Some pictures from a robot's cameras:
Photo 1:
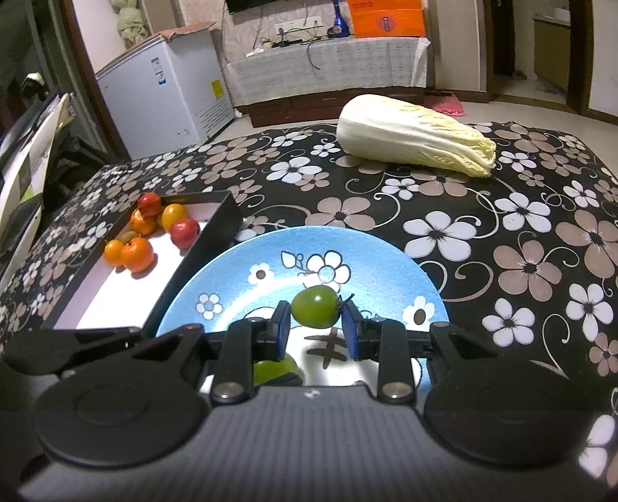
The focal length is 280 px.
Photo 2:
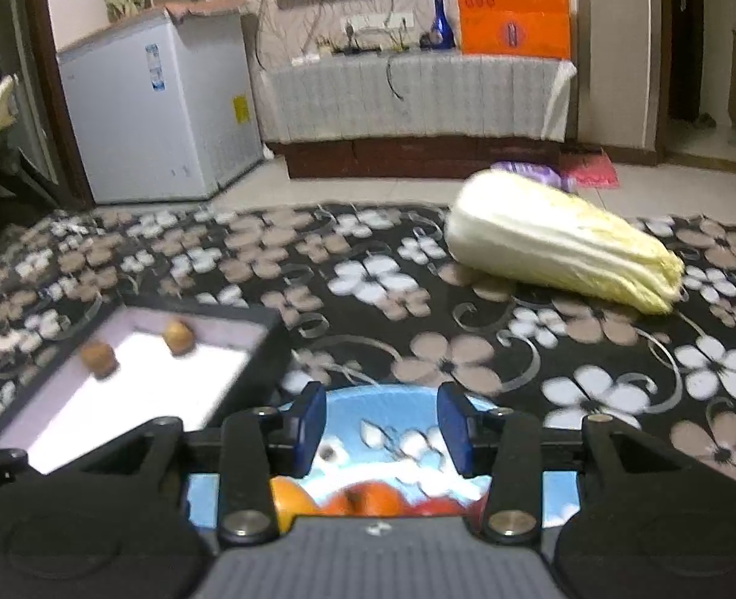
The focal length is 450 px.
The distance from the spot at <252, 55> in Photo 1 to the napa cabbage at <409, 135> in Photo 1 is 1.661m.
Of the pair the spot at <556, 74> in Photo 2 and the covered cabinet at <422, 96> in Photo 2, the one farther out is the covered cabinet at <422, 96> in Photo 2.
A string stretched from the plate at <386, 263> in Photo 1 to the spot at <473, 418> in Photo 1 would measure 0.169m.
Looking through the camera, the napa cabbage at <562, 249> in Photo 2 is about 0.323m away.
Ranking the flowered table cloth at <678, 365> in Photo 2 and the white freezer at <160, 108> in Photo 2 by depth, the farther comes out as the white freezer.
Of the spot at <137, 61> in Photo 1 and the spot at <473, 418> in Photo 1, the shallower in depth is the spot at <473, 418> in Photo 1.
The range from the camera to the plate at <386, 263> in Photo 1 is 0.208m.
